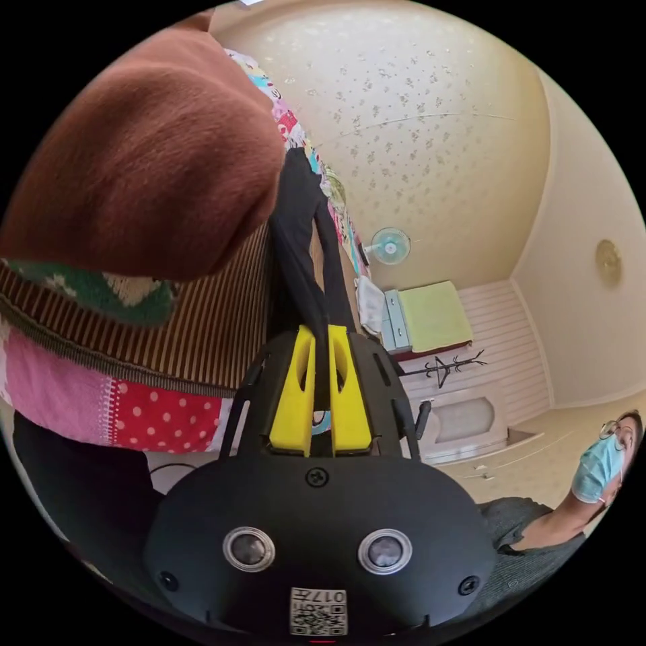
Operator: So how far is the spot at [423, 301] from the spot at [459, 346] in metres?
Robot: As the crow flies, the spot at [423, 301] to the spot at [459, 346] is 0.95m.
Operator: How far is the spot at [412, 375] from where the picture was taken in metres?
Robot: The spot at [412, 375] appears at a camera distance of 2.82m.
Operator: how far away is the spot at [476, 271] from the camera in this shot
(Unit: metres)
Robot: The range from the camera to the spot at [476, 271] is 2.54m.
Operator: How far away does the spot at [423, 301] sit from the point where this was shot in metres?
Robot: The photo places the spot at [423, 301] at a depth of 2.83m.
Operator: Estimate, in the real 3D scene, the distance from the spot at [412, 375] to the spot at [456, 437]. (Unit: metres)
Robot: The estimated distance from the spot at [456, 437] to the spot at [412, 375] is 1.24m.
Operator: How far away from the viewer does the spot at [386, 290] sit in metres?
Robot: Measured from the camera, the spot at [386, 290] is 3.01m away.
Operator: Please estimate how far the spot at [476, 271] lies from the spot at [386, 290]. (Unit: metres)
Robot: The distance separating the spot at [476, 271] and the spot at [386, 290] is roughly 1.66m.
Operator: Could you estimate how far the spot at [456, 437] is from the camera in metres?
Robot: From the lens, the spot at [456, 437] is about 2.19m away.
